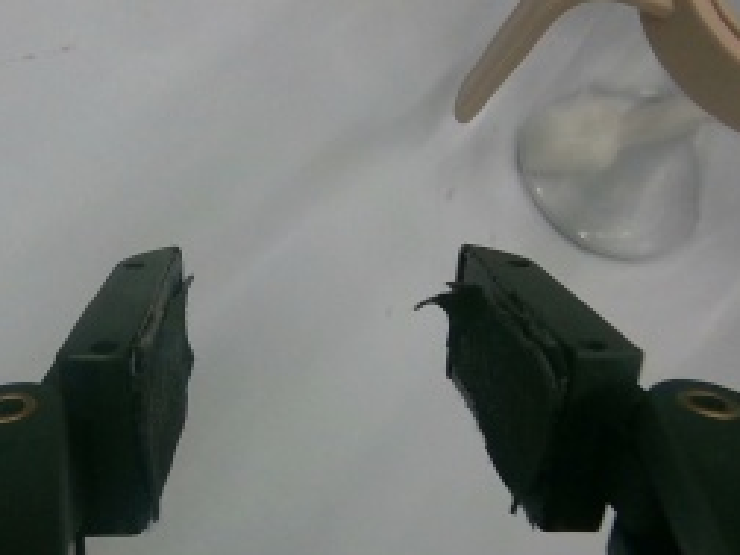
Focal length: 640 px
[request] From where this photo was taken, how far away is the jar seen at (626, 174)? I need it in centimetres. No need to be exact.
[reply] 27 centimetres
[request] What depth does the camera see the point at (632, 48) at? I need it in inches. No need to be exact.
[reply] 12 inches
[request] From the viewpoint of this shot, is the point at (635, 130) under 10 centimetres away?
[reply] No
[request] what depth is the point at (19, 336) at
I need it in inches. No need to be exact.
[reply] 7 inches
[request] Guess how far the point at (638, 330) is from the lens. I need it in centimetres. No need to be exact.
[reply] 25 centimetres
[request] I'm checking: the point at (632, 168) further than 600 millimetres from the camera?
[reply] No
